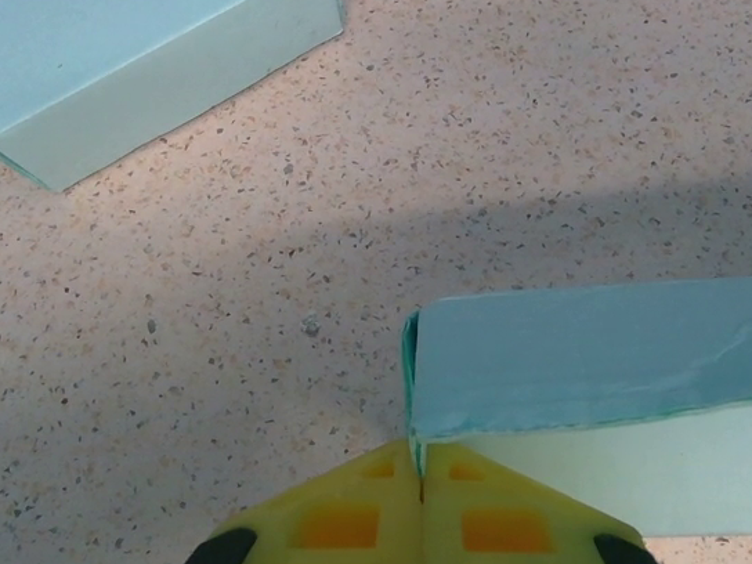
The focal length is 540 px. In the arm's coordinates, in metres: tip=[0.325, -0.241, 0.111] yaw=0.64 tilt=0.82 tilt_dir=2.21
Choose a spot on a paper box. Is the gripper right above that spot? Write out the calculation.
Paper box: pixel (625, 354)
Spot straight below the gripper: (427, 474)
Offset right in the picture ≈ 0.032 m
Offset up in the picture ≈ 0.018 m
Picture right, in the arm's axes = (cos(yaw), sin(yaw)) = (cos(0.64), sin(0.64)) = (0.802, 0.597)
Picture up, in the arm's axes = (-sin(yaw), cos(yaw)) = (-0.597, 0.802)
Move = offset right * picture right + offset up * picture up = 0.032 * (0.802, 0.597) + 0.018 * (-0.597, 0.802) = (0.015, 0.034) m
Target = tip + move = (0.325, -0.241) + (0.015, 0.034) = (0.340, -0.207) m
Distance to move = sqrt(0.015^2 + 0.034^2) = 0.037 m
Lined up (within 0.02 m)? 0.037 >= 0.02, so no
